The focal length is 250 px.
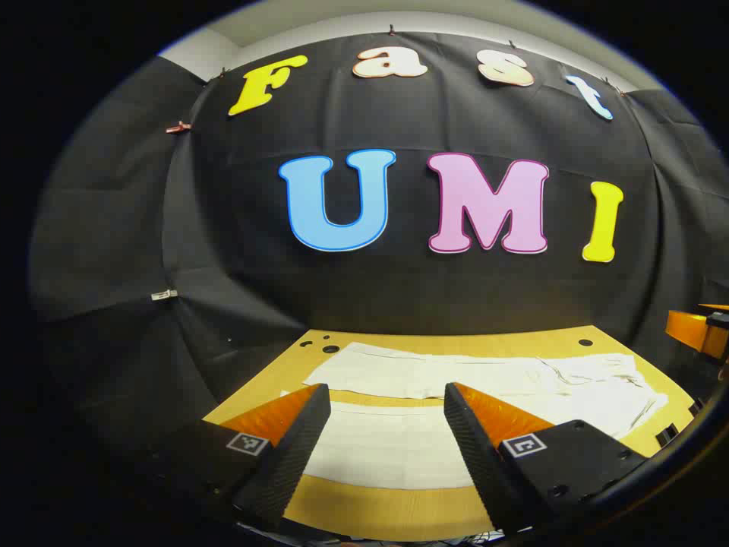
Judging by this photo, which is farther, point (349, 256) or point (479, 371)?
point (349, 256)

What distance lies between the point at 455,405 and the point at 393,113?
0.73 metres

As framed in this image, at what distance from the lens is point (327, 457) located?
30.1cm

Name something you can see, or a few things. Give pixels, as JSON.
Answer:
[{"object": "table", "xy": [389, 516]}]

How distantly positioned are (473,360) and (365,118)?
2.759ft

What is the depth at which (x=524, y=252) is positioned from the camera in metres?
0.58

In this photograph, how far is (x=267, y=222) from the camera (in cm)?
70.2

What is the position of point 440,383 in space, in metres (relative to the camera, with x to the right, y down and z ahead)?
(0.178, 0.301, 0.509)

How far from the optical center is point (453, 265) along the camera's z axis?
649 mm

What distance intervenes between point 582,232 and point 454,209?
16.83 inches

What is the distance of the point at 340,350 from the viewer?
73.3 cm

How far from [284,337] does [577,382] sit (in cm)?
98.3

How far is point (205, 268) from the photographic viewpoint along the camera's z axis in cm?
75.2

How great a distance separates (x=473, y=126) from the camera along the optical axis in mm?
488

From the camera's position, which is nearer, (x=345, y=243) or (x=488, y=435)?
(x=488, y=435)

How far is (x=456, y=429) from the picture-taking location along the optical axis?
0.10m

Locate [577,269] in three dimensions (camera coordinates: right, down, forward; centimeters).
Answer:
(66.8, -2.0, 55.0)

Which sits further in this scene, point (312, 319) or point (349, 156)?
point (312, 319)
